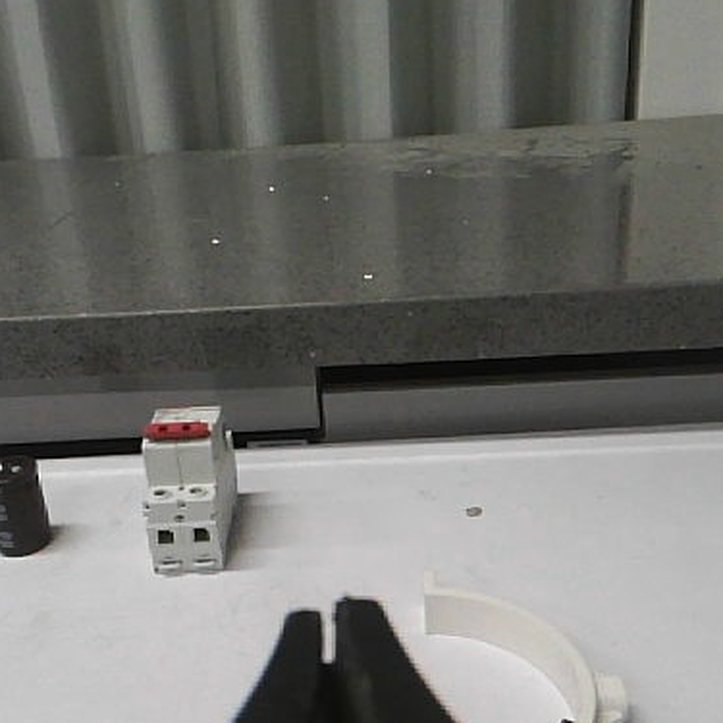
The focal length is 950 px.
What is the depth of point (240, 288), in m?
0.585
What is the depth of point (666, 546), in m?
0.472
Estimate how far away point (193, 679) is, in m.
0.407
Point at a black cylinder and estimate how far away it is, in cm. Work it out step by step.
Pixel: (8, 481)
Opposite edges: (3, 457), (27, 555)
Size in the image = √((27 − 3)² + (555 − 457)²) = 101 px
True size ≈ 5.3 cm
Depth = focal length × true size ÷ size in the image = 950 × 5.3 ÷ 101 = 49.9 cm
